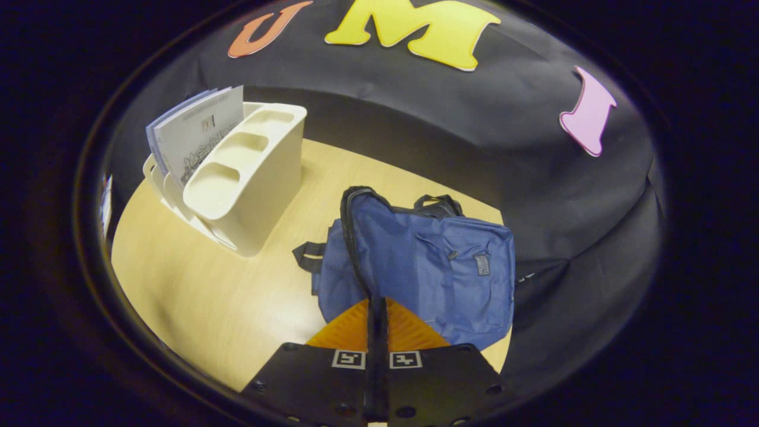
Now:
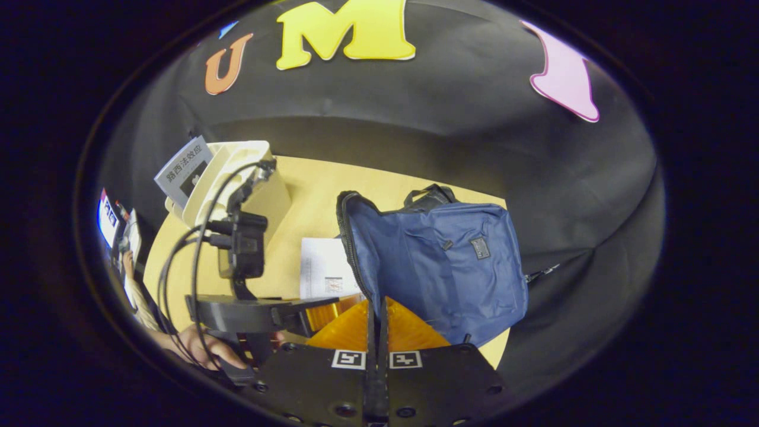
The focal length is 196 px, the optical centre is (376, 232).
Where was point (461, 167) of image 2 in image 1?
[475, 176]
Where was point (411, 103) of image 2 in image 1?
[454, 109]
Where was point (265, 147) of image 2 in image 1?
[302, 113]
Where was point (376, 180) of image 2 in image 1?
[391, 177]
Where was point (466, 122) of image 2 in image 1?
[495, 138]
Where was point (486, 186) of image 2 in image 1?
[487, 196]
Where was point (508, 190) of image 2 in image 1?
[504, 202]
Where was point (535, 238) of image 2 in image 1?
[521, 249]
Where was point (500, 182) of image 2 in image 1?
[500, 194]
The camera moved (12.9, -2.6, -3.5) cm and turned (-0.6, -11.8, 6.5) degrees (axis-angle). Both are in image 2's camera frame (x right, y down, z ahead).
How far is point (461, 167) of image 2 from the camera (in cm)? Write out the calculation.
Match in image 1: (475, 176)
Lens distortion: too large to triangulate
Depth ≈ 45.6 cm
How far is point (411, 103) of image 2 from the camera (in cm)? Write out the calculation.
Match in image 1: (454, 109)
Lens distortion: too large to triangulate
Depth ≈ 32.6 cm
